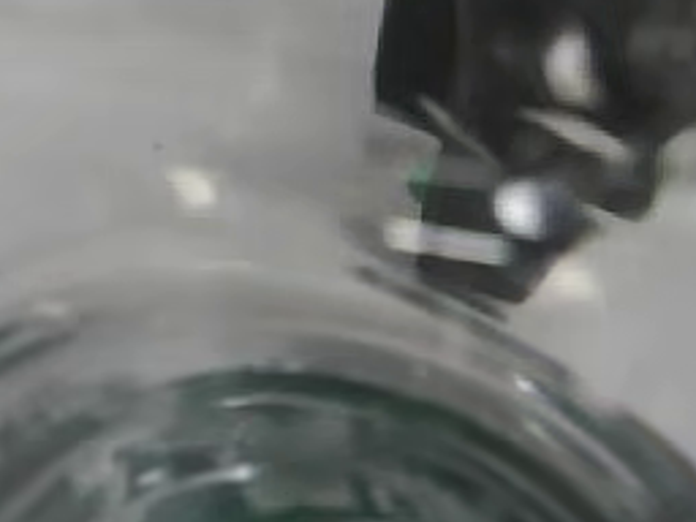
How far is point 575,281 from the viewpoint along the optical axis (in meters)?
0.30

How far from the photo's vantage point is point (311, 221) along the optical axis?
30.6 cm

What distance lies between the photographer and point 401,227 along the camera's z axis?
0.31m

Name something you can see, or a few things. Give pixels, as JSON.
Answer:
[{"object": "dark green label band", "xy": [284, 479]}]

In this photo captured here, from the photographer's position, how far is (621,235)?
321mm

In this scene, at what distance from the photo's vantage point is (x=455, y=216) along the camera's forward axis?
0.32 m

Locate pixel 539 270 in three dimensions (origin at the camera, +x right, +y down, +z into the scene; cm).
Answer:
(4.3, 0.2, 30.3)

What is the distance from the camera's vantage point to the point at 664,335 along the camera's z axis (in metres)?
0.29

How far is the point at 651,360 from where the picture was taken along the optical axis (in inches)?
11.02

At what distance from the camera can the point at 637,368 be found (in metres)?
0.28
